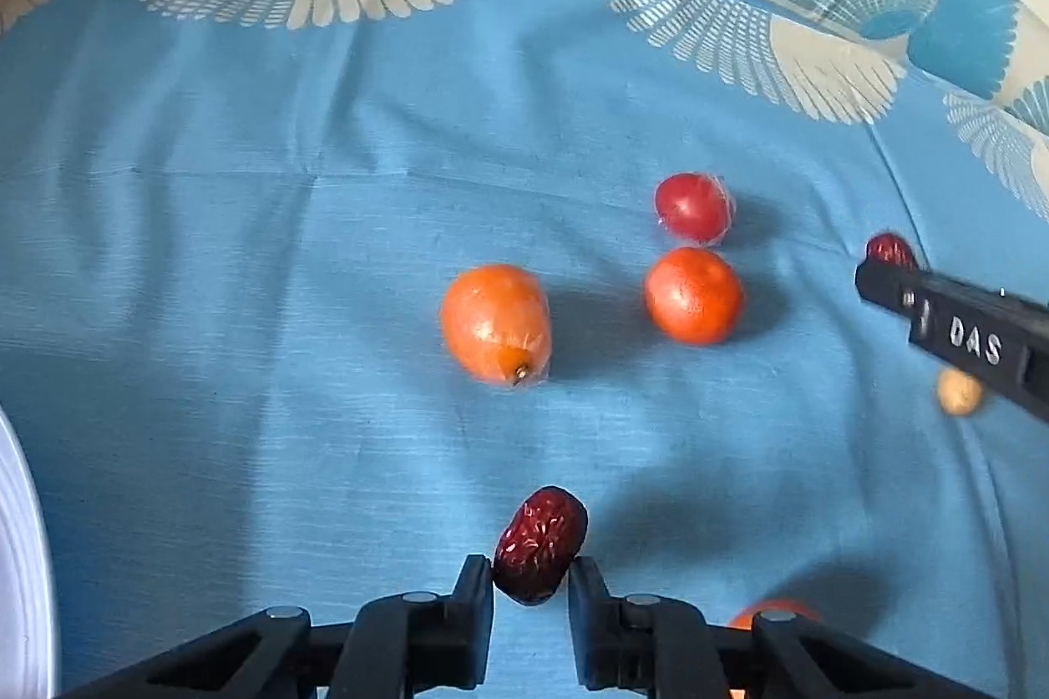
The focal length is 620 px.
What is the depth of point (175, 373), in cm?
18.5
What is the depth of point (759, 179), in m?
0.279
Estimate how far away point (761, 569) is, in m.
0.201
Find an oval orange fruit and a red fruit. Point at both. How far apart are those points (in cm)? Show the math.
Oval orange fruit: at (492, 313), depth ≈ 18.9 cm
Red fruit: at (539, 547), depth ≈ 14.4 cm
Difference in the image plane ≈ 6.4 cm
Depth difference = 18.9 - 14.4 = 4.5 cm
Straight-line distance = √(difference in the image plane² + depth difference²) = √(6.4² + 4.5²) = 7.8 cm
